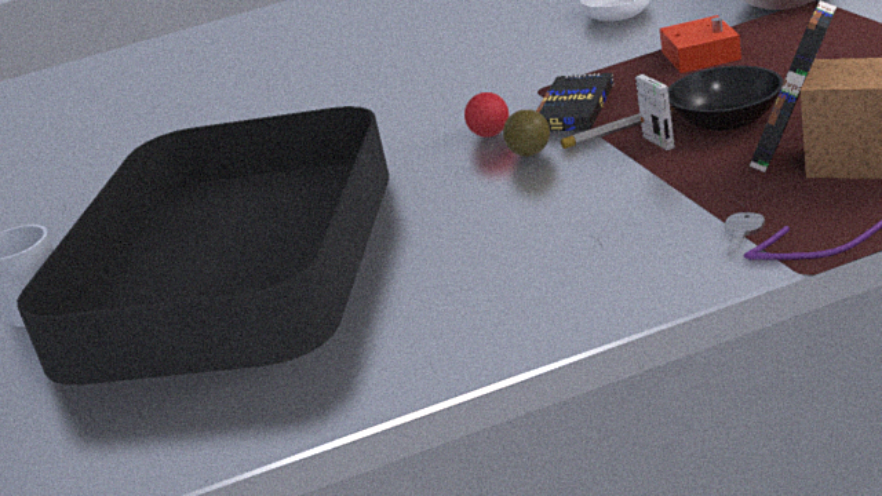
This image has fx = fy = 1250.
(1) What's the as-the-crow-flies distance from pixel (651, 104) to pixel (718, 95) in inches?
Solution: 3.5 in
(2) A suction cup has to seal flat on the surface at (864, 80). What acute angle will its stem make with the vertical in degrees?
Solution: 0°
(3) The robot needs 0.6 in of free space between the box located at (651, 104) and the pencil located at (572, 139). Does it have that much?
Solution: Yep
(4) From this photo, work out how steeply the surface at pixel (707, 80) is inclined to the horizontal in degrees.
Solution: 61°
